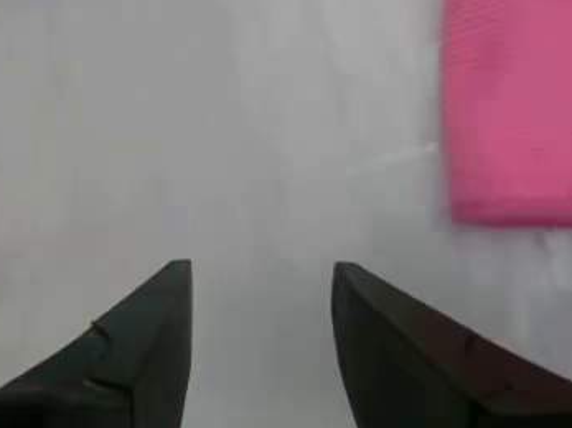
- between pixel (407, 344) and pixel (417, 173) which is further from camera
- Pixel (417, 173).
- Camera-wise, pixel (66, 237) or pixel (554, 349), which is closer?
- Pixel (554, 349).
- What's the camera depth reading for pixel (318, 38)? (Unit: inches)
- 6.3 inches.
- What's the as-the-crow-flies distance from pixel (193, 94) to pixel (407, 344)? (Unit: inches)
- 4.6 inches.
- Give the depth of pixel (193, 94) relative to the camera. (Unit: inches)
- 6.6 inches.
